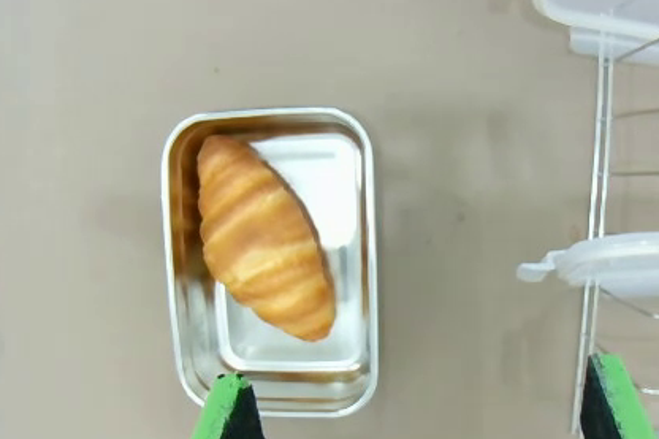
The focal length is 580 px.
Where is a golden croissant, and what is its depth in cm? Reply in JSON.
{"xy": [260, 240], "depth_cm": 33.5}
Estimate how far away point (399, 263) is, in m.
0.385
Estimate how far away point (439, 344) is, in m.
0.392
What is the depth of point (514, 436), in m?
0.401
